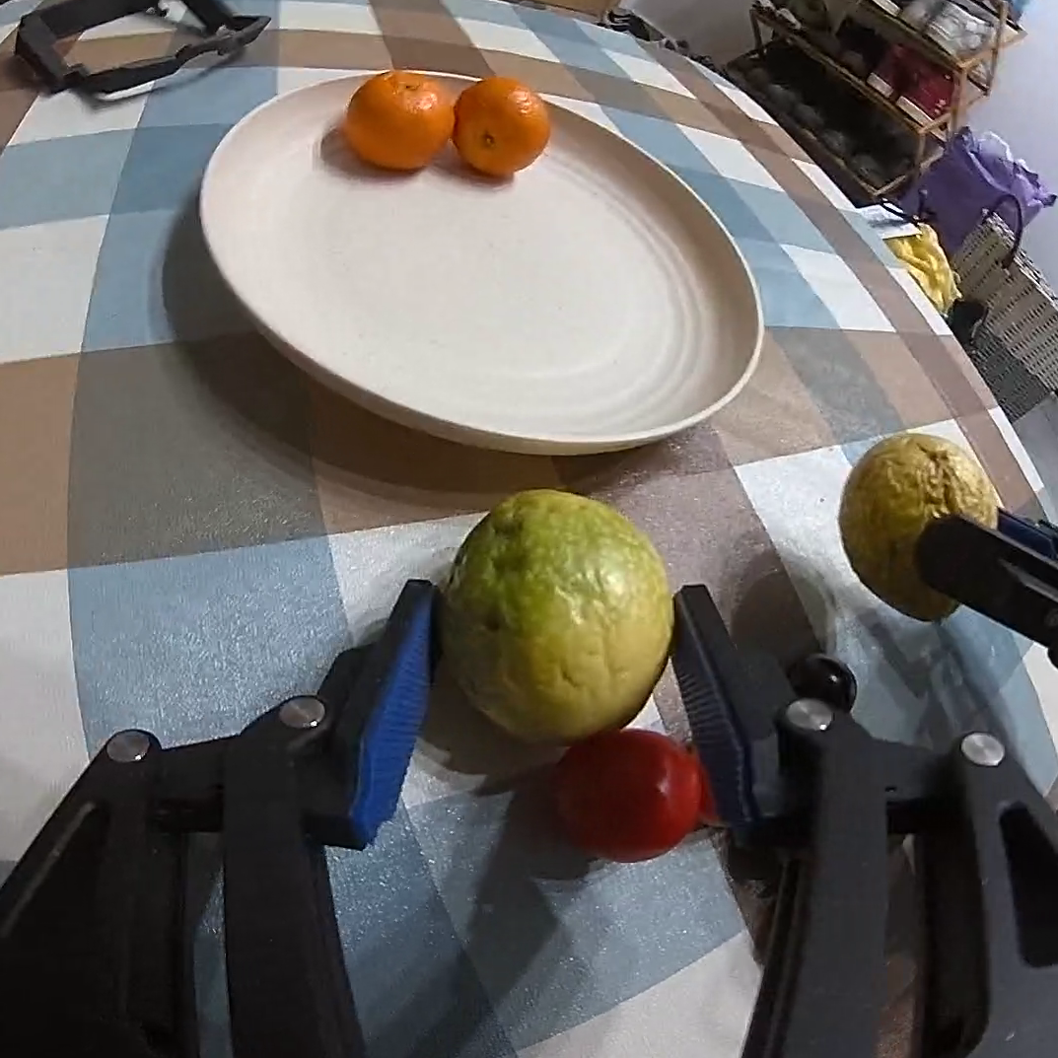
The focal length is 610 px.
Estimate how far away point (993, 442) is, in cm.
30.5
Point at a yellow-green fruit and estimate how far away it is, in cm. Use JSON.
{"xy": [558, 598], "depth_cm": 9.9}
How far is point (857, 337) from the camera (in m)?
0.292
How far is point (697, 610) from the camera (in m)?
0.109
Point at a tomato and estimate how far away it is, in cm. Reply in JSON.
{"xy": [629, 794], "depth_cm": 10.0}
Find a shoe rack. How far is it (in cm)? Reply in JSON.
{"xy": [914, 139], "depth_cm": 119.8}
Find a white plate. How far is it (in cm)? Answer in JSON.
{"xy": [574, 304], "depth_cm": 20.9}
